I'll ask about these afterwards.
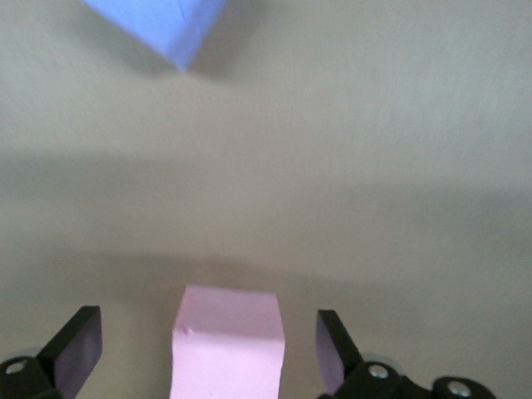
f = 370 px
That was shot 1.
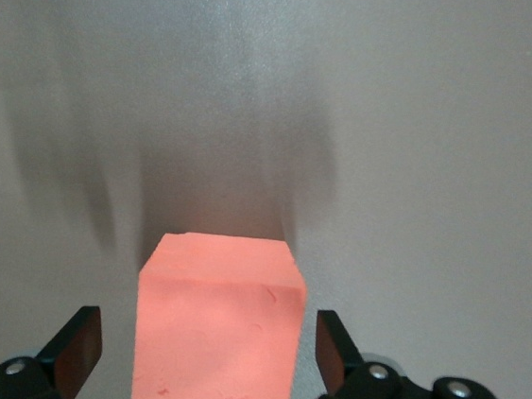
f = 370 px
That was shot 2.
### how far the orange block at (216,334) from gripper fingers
I estimate 29 mm.

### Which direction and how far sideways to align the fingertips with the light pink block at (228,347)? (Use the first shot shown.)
It's 8 mm to the right.

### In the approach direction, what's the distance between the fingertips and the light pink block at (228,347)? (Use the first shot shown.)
It's 33 mm.

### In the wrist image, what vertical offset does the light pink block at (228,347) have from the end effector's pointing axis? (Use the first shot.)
Jog 27 mm down.

